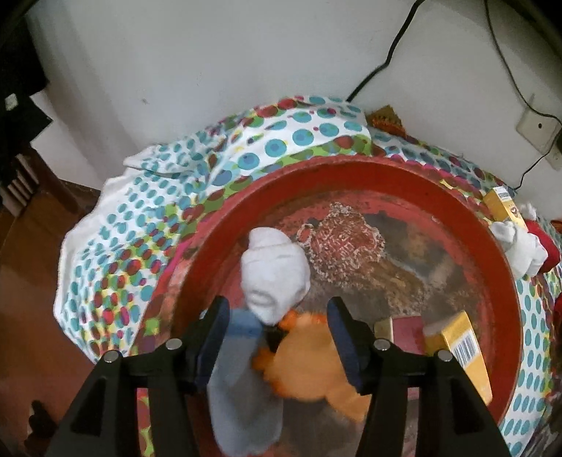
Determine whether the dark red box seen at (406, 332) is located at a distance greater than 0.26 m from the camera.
No
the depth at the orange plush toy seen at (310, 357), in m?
0.109 m
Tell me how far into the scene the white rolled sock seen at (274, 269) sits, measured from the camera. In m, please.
0.140 m
